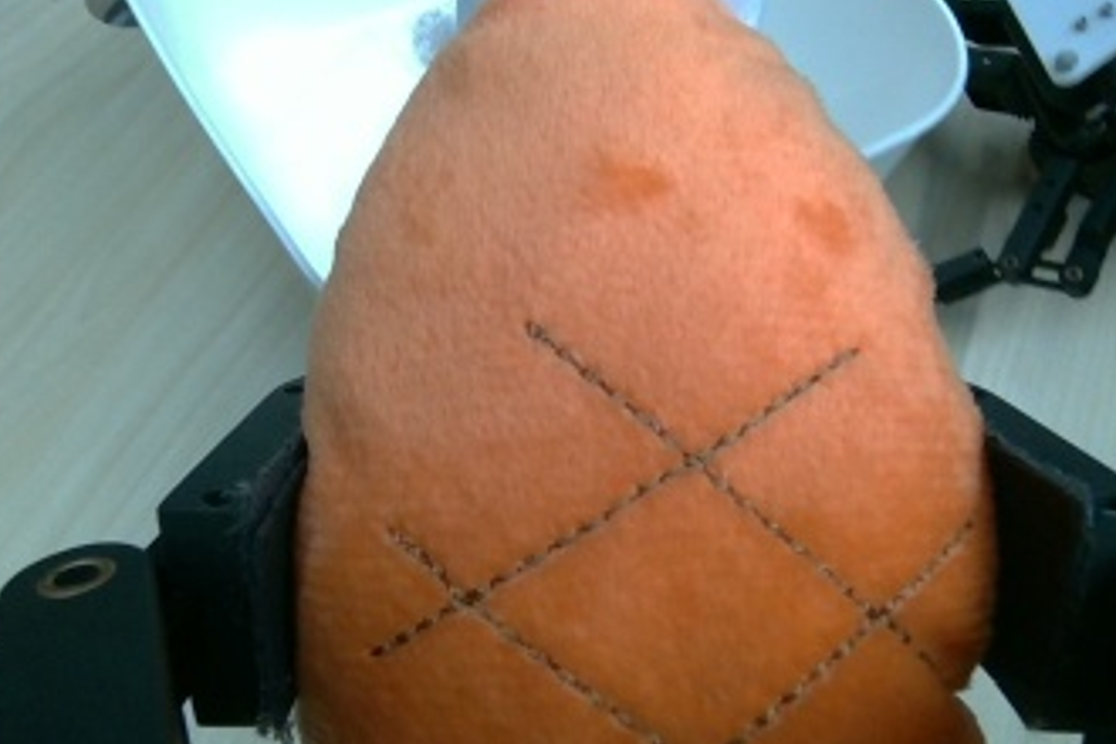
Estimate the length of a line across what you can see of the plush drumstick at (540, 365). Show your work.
Actual size ≈ 6.3 cm
Edges: (309, 365), (951, 365)
Apparent size = 951 - 309 = 642 px
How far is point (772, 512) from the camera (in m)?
0.064
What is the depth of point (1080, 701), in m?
0.069
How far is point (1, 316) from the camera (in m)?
0.299
